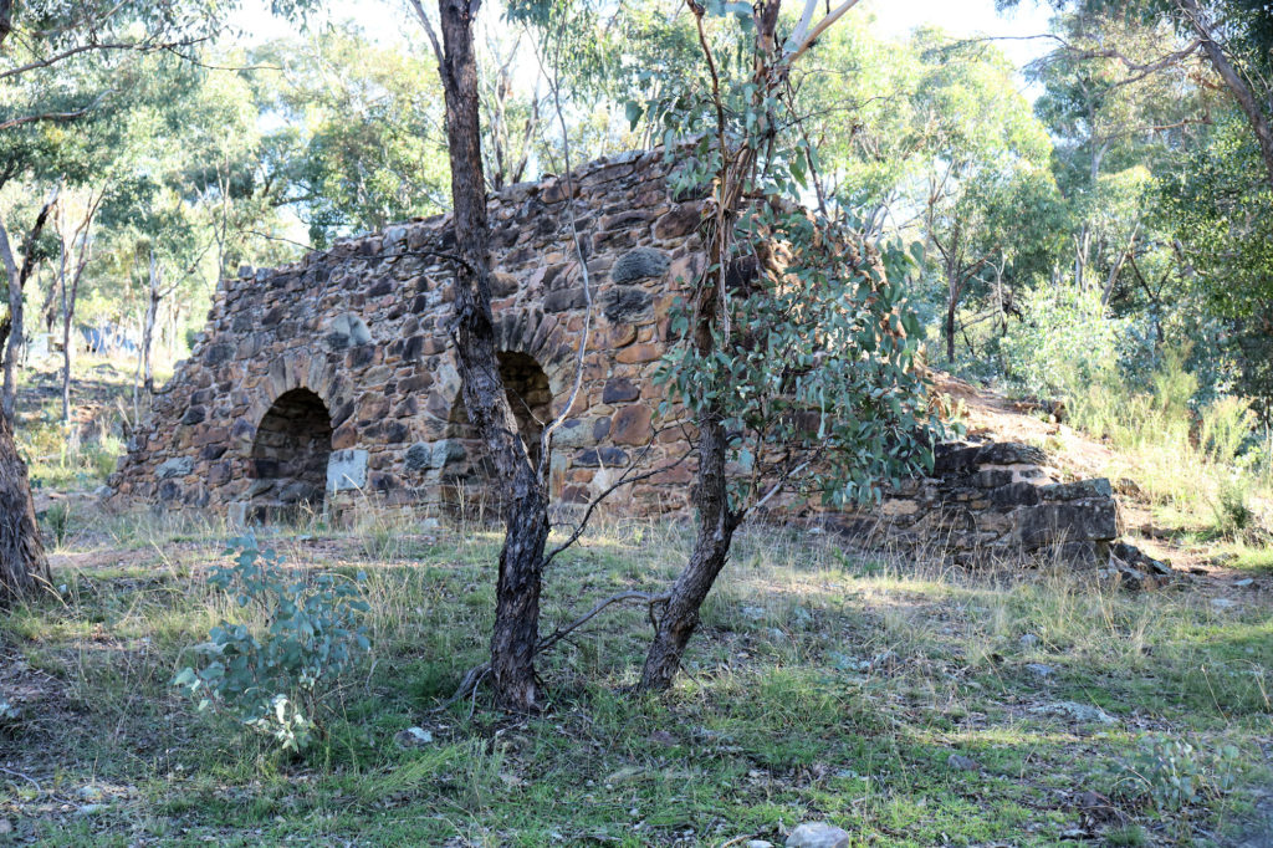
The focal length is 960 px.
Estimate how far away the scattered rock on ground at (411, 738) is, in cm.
361.5
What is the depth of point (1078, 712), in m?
4.02
